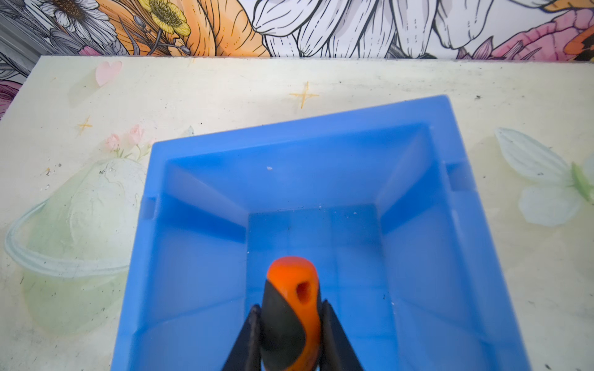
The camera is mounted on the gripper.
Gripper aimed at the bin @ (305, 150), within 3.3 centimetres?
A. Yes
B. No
B. No
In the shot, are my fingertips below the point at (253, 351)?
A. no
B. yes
A. no
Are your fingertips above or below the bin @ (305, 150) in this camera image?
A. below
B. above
A. below
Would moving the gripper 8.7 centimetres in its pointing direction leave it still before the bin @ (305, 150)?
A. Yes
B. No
B. No
